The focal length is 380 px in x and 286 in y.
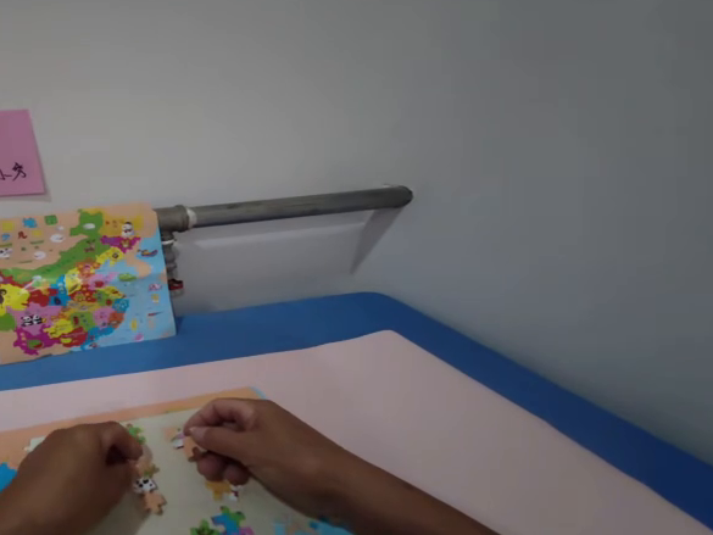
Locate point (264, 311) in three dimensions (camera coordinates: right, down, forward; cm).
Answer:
(-12.5, 9.3, 65.0)

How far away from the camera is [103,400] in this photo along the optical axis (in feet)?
1.271

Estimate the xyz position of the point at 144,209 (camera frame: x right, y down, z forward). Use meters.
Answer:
(-0.246, -0.106, 0.469)

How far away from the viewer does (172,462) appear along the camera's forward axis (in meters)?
0.344

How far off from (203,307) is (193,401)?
306 mm

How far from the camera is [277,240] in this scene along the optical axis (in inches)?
28.42

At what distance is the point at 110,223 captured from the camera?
44.4cm

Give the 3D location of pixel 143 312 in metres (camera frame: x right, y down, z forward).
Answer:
(-0.268, 0.090, 0.506)

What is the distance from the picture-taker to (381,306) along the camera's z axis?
697 millimetres

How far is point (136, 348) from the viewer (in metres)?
0.506

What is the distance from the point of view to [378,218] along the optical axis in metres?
0.806

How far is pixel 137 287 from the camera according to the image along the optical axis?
490 millimetres

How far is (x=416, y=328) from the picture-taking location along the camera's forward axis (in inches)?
26.10
